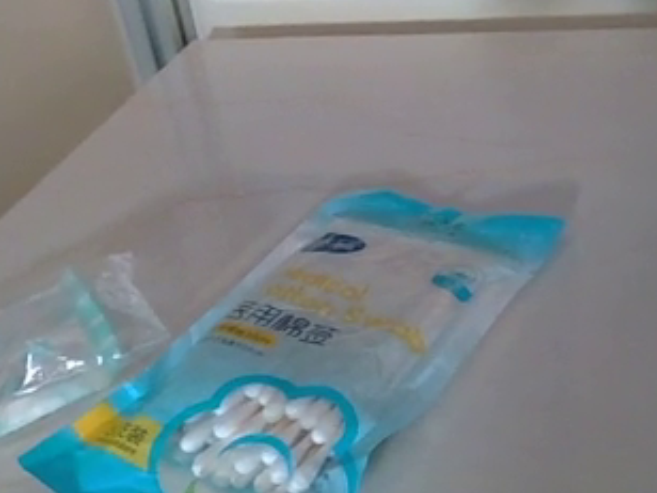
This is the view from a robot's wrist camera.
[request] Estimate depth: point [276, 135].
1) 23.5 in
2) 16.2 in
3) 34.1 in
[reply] 2
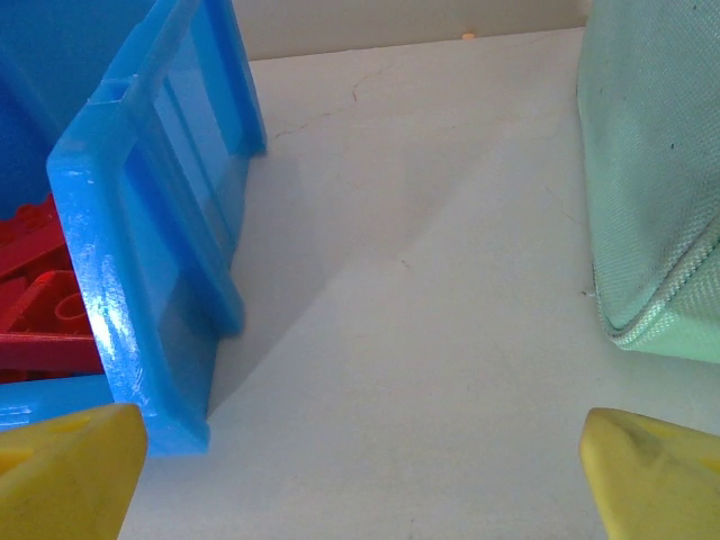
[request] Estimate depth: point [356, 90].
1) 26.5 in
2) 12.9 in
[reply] 2
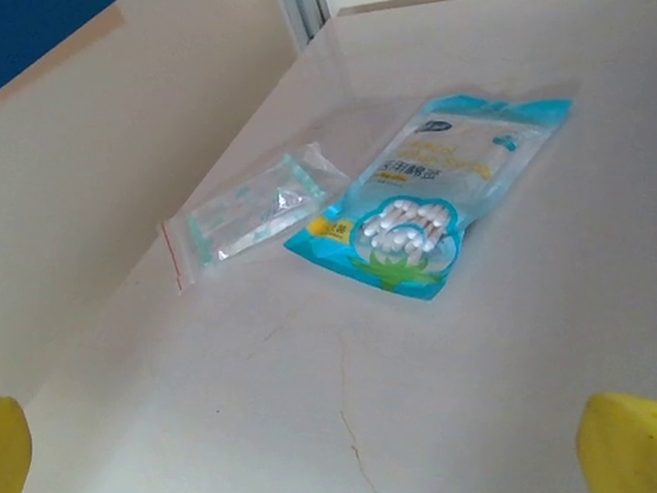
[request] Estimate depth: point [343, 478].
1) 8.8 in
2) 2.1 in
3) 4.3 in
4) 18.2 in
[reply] 1
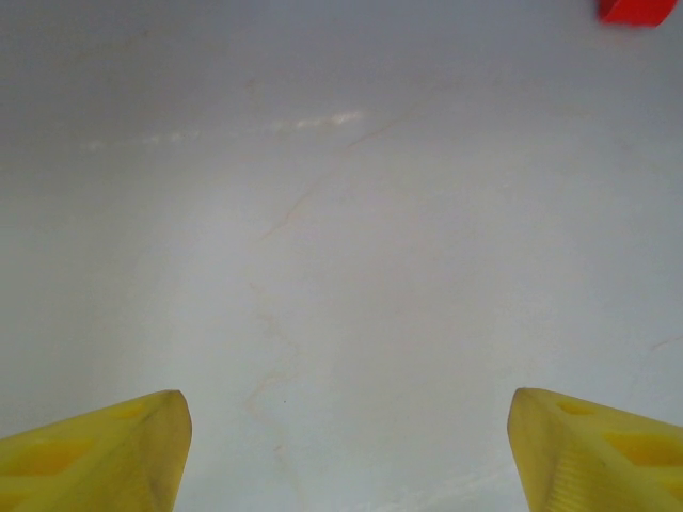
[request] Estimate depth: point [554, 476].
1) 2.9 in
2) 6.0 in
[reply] 1
